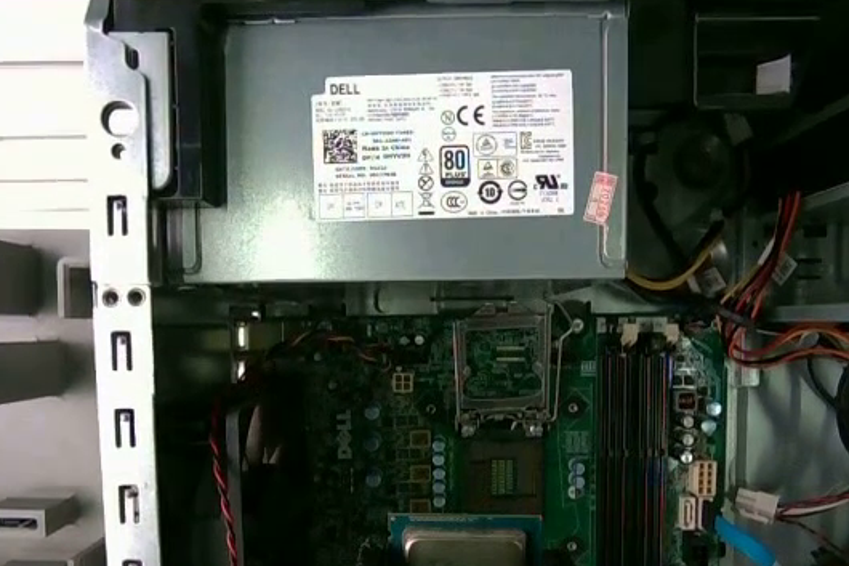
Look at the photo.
1. Treating the picture as a map oriented with south at the top, which is further south: the grey power supply at (410, 151) or the dark fixed chip at (502, 475)?
[A] the grey power supply [B] the dark fixed chip
A
2. When a scanner sweeps this picture from top to bottom, does it reach the grey power supply at (410, 151) earlier than the dark fixed chip at (502, 475)?
[A] no [B] yes
B
3. Suppose scene points in front of the lens get negative z values. Which object's z is the maximum of the two, the dark fixed chip at (502, 475) or the grey power supply at (410, 151)?
[A] the dark fixed chip [B] the grey power supply
B
4. Flicking between left and right images of a stereo camera here, which would appear to jump less: the grey power supply at (410, 151) or the dark fixed chip at (502, 475)?
[A] the dark fixed chip [B] the grey power supply
A
